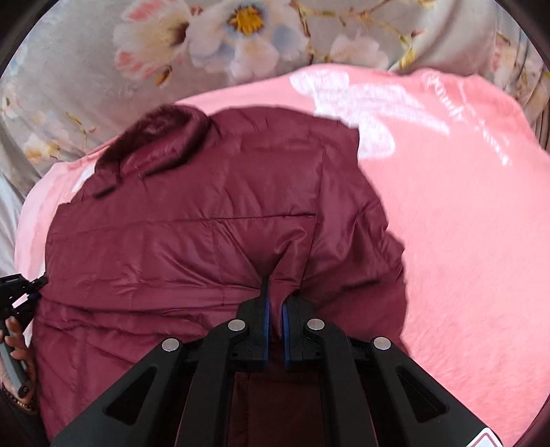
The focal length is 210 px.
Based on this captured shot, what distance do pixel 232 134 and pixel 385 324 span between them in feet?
0.702

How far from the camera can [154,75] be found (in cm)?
28.6

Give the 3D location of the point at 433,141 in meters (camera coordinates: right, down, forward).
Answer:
(0.171, -0.096, 0.171)

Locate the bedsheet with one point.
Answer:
(102, 69)

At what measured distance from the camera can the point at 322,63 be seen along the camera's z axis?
32.3cm

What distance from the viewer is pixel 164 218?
0.150 meters

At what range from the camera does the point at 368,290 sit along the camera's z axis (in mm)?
102

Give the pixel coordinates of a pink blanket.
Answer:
[463,240]

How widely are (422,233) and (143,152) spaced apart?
0.340m

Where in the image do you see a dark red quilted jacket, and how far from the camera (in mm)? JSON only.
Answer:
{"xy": [193, 226], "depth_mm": 139}

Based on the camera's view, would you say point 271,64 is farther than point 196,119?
Yes

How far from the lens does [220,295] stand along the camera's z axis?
11.7 cm

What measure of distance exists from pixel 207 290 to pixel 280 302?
1.94 inches

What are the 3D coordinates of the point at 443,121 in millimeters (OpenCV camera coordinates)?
(226, -147, 192)

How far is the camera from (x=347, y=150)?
164 millimetres

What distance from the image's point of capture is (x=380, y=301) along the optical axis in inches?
3.82

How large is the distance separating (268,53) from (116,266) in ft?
1.359

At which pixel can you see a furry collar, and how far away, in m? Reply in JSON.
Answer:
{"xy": [154, 134], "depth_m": 0.265}

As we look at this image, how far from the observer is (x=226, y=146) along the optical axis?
19.1 centimetres

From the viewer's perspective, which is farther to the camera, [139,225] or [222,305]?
[139,225]

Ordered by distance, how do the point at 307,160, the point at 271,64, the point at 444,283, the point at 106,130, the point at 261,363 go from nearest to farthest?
1. the point at 261,363
2. the point at 444,283
3. the point at 307,160
4. the point at 271,64
5. the point at 106,130
